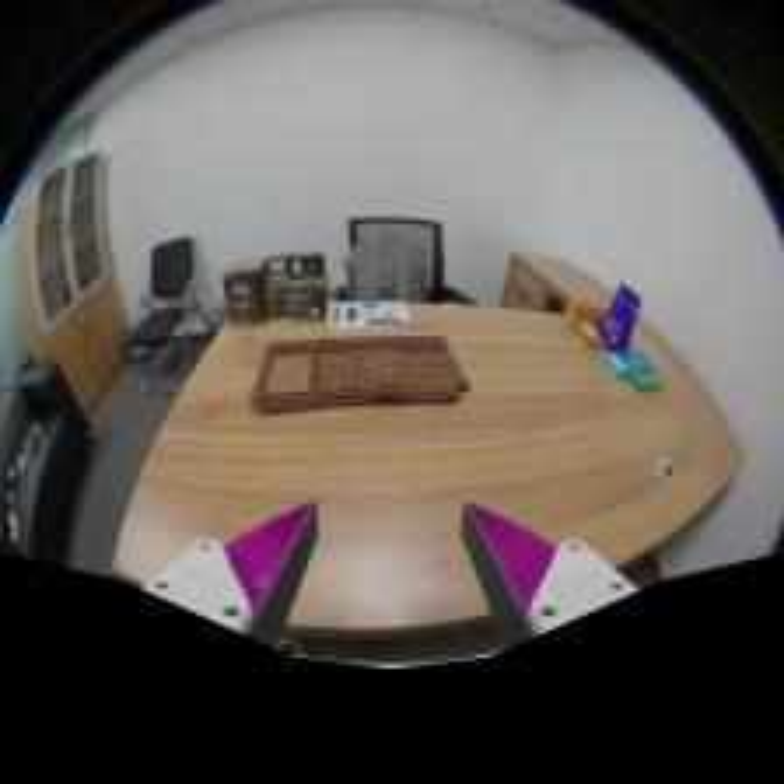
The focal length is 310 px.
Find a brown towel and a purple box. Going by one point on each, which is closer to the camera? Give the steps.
Brown towel: pixel (362, 372), depth ≈ 53.0 cm
Purple box: pixel (624, 316), depth ≈ 64.7 cm
Compare the depths: 53.0 < 64.7
Closer: brown towel
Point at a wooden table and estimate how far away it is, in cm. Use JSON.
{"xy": [421, 456], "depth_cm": 42.5}
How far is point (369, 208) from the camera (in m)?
1.551
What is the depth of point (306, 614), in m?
0.247
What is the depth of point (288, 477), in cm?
38.2
